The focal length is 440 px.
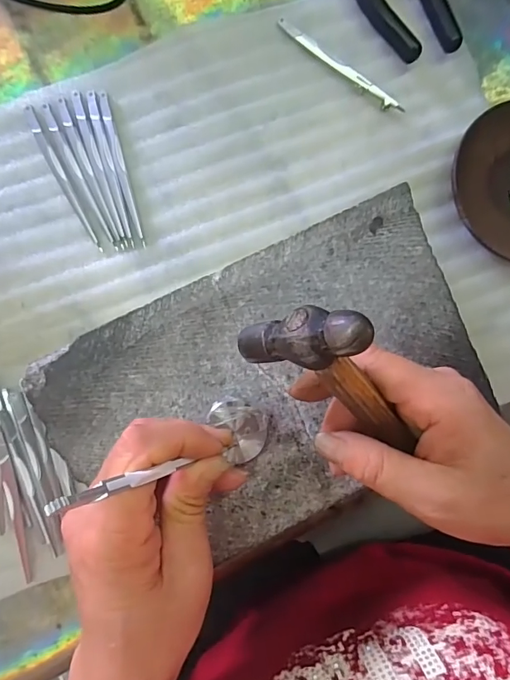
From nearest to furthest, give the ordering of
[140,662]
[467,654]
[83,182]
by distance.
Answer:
[140,662] < [467,654] < [83,182]

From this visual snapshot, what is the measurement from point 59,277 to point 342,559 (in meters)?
0.315

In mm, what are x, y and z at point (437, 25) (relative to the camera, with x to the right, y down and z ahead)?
(131, -226, 319)

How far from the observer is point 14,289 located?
0.965 ft

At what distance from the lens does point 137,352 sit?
25.1 cm

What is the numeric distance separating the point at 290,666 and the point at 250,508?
3.12 inches

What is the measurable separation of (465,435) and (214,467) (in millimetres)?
109

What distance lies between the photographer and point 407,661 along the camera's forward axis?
209 millimetres

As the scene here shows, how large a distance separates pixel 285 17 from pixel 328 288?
208 mm

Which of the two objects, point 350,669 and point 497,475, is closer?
point 497,475

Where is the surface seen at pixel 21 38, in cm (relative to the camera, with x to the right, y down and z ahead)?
(-16.1, -20.7, 30.6)

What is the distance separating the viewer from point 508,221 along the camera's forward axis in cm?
32.2

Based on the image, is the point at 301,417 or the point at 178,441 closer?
the point at 178,441

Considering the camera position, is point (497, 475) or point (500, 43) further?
point (500, 43)

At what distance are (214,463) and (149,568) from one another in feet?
0.159

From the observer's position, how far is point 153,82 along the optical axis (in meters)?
0.309

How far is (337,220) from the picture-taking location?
26.1cm

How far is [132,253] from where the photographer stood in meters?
0.306

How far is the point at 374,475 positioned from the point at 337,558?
21.9 centimetres

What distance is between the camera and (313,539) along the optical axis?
394mm

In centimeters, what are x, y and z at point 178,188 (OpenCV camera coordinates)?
(-5.3, -10.5, 30.7)

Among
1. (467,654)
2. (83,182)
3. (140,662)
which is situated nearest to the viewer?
(140,662)

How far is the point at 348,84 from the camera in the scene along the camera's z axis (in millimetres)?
319
